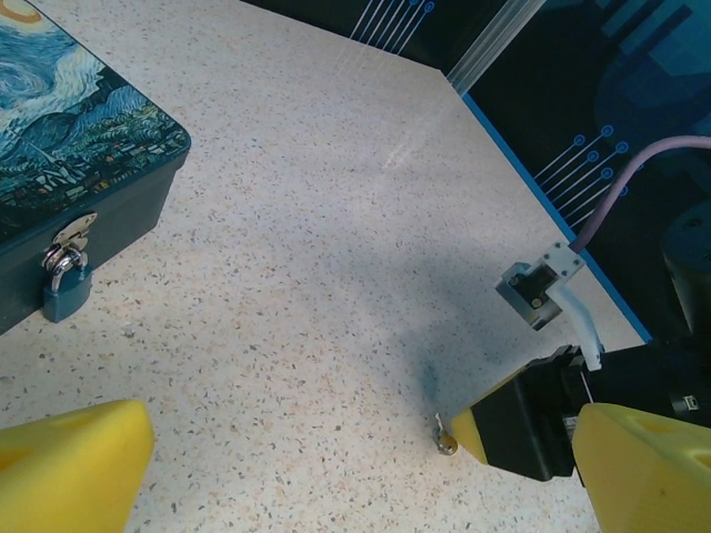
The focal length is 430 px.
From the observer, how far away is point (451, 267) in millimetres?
454

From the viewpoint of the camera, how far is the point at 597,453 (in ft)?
0.278

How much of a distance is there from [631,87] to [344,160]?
51.2 centimetres

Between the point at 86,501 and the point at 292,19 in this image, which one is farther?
the point at 292,19

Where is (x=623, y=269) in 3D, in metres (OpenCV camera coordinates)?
(0.432, 0.005, 0.691)

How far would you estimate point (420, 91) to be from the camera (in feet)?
2.297

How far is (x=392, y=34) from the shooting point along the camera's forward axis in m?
0.712

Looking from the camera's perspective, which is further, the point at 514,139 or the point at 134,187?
the point at 514,139

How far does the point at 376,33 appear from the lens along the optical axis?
0.695 meters

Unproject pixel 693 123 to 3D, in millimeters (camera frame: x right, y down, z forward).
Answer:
(484, -203, 611)

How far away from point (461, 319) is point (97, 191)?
320mm

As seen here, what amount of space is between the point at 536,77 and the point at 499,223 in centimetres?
36.5

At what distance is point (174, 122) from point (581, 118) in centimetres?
69.9

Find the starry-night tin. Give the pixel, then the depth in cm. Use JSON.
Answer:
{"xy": [78, 133], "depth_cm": 20.3}

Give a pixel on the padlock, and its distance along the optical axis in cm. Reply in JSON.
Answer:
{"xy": [67, 291], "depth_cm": 20.8}

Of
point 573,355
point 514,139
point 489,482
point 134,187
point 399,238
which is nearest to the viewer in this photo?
point 134,187

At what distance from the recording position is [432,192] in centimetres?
52.6

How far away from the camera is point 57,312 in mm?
213

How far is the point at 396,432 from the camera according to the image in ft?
0.974
